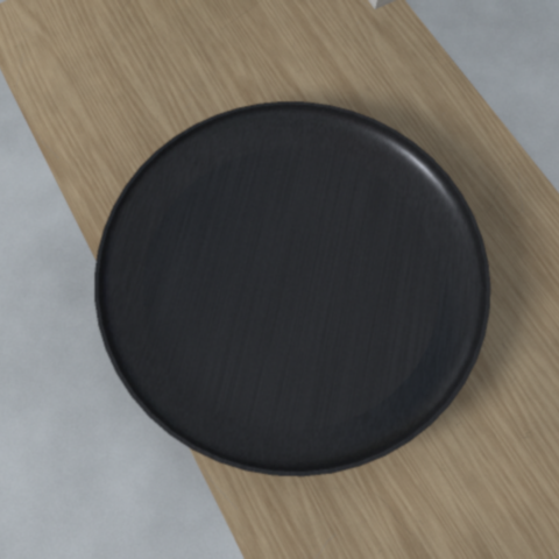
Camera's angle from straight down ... 19 deg
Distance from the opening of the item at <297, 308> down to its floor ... 14 millimeters
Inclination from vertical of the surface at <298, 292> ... 90 deg
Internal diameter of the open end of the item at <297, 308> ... 188 millimeters
